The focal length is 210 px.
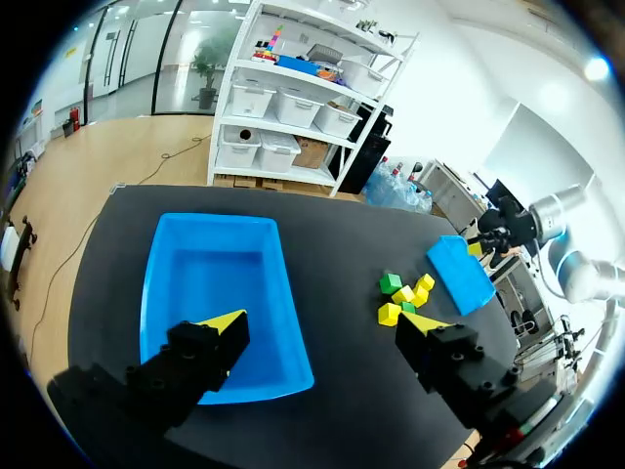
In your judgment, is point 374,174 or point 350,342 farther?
point 374,174

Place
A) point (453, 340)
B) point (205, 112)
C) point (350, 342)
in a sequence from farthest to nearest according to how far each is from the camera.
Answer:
point (205, 112), point (350, 342), point (453, 340)

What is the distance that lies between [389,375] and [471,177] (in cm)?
399.5

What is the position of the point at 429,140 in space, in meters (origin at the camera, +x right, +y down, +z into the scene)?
(1.460, -1.344, 2.293)

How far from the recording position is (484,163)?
277.4cm

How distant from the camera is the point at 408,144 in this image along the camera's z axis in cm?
229.2

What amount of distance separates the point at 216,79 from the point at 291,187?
1.937 metres

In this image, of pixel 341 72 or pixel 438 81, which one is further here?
pixel 438 81

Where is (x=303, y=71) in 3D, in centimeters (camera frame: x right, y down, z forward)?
(-12.3, -109.7, 101.8)

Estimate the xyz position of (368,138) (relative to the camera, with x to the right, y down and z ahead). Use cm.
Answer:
(41.3, -89.0, 163.4)

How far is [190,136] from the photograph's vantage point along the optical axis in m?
1.680

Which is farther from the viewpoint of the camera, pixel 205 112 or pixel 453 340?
pixel 205 112

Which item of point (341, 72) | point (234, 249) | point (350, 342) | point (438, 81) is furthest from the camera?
point (438, 81)

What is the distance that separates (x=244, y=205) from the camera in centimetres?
38.5

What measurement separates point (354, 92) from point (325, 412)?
1618 millimetres

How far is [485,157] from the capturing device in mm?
2744

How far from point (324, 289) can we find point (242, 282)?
133 mm

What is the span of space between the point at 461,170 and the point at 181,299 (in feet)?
13.017

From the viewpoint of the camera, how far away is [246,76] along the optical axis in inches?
47.55

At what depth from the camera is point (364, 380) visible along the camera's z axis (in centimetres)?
24.9

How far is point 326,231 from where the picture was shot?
43.2 cm

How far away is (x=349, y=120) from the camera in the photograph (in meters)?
1.367

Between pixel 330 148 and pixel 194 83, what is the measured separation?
2072 mm
